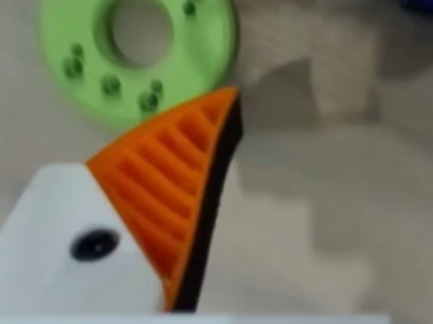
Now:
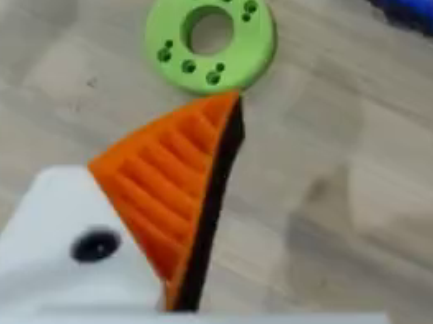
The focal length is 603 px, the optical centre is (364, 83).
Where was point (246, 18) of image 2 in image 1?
[189, 10]
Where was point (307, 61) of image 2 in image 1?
[284, 64]
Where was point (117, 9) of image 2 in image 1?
out of view
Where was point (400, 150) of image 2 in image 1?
[416, 185]
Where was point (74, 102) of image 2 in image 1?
out of view
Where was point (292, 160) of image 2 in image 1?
[269, 199]
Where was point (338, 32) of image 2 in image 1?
[329, 17]
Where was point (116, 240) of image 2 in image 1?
on the gripper
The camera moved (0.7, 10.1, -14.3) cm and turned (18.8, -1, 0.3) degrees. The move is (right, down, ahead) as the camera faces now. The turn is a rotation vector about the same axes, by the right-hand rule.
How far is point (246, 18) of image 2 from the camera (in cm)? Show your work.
In image 1: (189, 10)
Lens distortion: small
Without the rotation = (189, 10) rotated by (-18.8, 1, -0.3) degrees = (198, 211)
Parallax in y = 211 - 18 = 193 px
Pixels from centre = 211 - 83 = 128 px
Depth = (focal length * move down - pixels from centre * move ahead) / parallax = (603 * 10.1 - 128 * (-14.3)) / 193 = (6090.3 - (-1830.4)) / 193 = 7920.7 / 193 = 41.0 cm
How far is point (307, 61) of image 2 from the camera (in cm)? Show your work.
In image 1: (284, 64)
Lens distortion: small
Without the rotation = (284, 64) rotated by (-18.8, 1, -0.3) degrees = (292, 268)
Parallax in y = 268 - 61 = 207 px
Pixels from centre = 268 - 83 = 185 px
Depth = (focal length * move down - pixels from centre * move ahead) / parallax = (603 * 10.1 - 185 * (-14.3)) / 207 = (6090.3 - (-2645.5)) / 207 = 8735.8 / 207 = 42.2 cm
